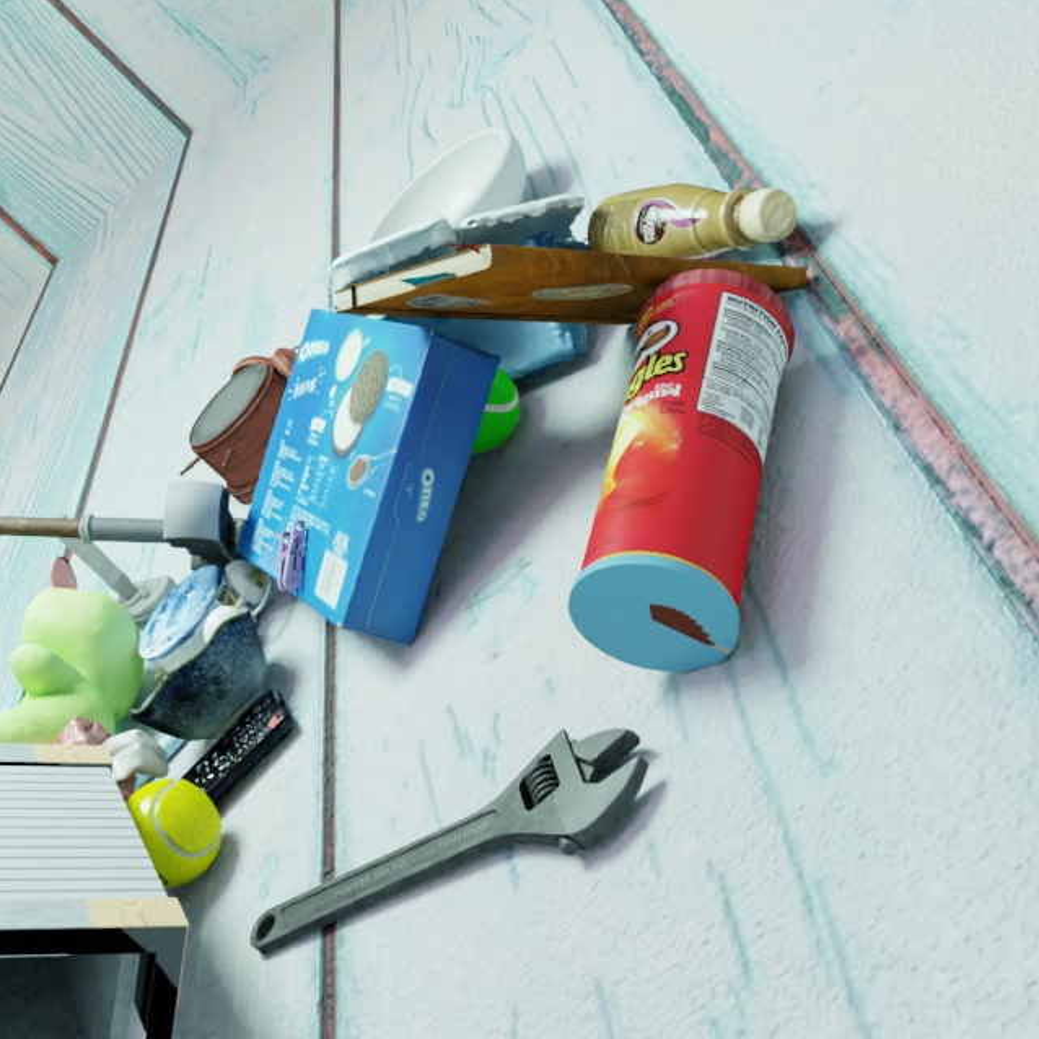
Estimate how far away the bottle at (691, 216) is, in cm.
98.5
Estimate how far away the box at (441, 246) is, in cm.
111.1
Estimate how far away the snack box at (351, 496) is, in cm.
103.3
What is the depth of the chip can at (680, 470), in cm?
77.5
